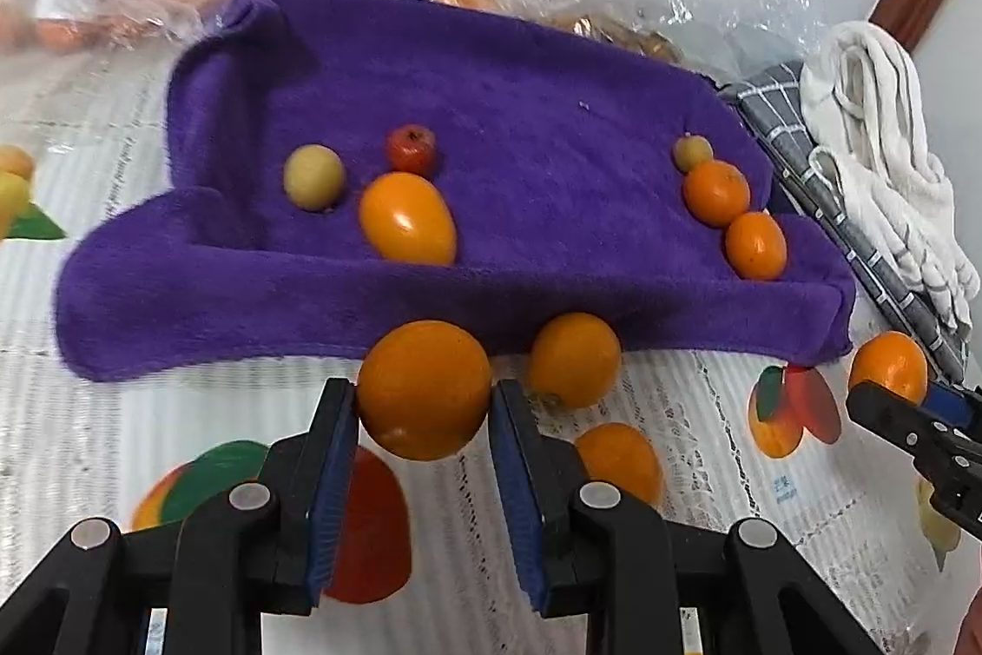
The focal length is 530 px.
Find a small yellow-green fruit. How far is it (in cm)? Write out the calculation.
Position in the image: (314, 176)
Opposite edges: (316, 144), (316, 212)
Span in pixels = 212 - 144 = 68 px
True span ≈ 2.6 cm
Depth = focal length · true span / span in pixels = 530 · 2.6 / 68 = 20.3 cm
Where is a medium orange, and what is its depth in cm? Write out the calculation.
Position in the image: (425, 391)
Opposite edges: (411, 461), (435, 321)
Span in pixels = √((435 - 411)² + (461 - 321)²) = 142 px
True span ≈ 3.2 cm
Depth = focal length · true span / span in pixels = 530 · 3.2 / 142 = 11.9 cm
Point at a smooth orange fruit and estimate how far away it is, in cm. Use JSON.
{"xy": [407, 217], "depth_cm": 18.5}
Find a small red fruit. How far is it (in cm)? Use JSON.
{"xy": [411, 148], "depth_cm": 22.3}
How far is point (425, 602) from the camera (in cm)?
13.2
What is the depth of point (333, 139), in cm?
24.1
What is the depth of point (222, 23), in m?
0.235
